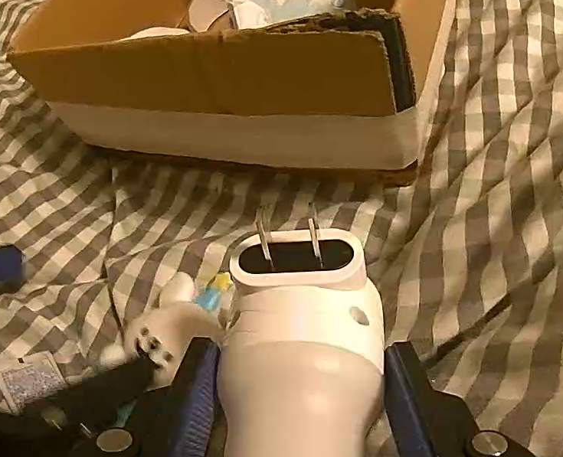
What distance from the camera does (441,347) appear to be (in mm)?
150

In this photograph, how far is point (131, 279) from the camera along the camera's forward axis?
0.707 ft

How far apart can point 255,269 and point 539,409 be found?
82mm

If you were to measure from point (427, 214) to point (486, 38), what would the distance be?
12.7 centimetres

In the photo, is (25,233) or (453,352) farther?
(25,233)

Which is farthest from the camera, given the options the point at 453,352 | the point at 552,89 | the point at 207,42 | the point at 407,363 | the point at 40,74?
the point at 40,74

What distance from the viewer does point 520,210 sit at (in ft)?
0.527

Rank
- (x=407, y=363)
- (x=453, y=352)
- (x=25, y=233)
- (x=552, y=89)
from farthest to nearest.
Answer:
1. (x=25, y=233)
2. (x=552, y=89)
3. (x=453, y=352)
4. (x=407, y=363)

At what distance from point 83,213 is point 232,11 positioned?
0.151m

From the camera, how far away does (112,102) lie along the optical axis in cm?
22.8

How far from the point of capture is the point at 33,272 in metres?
0.238

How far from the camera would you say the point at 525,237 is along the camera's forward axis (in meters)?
0.152

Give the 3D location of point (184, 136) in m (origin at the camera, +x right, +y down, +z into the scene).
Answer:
(-0.050, -0.047, 0.239)

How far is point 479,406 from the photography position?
11.6 centimetres

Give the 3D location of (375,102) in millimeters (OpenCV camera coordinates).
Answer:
(37, -49, 178)

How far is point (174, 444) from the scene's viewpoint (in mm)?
78

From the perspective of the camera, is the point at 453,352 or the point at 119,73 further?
the point at 119,73

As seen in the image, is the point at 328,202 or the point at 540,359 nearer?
the point at 540,359

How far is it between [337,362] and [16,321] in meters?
0.179

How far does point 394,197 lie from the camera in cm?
23.5

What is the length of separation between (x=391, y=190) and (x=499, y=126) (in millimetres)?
65

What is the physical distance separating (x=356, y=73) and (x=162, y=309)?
0.114 meters

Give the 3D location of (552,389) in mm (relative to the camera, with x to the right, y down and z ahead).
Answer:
(69, 41, 102)
